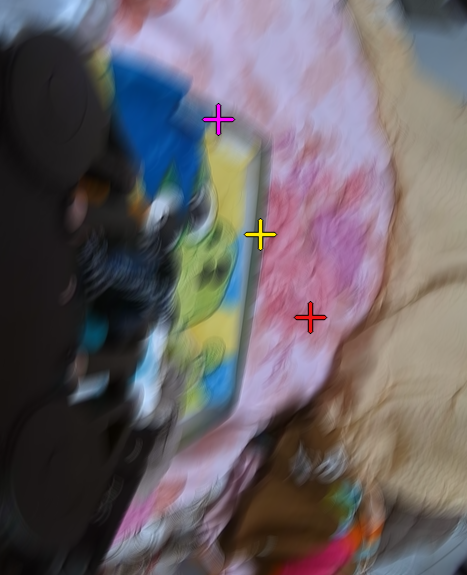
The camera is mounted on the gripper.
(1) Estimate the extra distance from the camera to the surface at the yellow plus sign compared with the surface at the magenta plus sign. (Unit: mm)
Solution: 89
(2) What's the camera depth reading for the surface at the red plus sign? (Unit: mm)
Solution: 432
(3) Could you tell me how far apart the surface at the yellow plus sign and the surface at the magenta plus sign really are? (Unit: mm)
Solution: 142
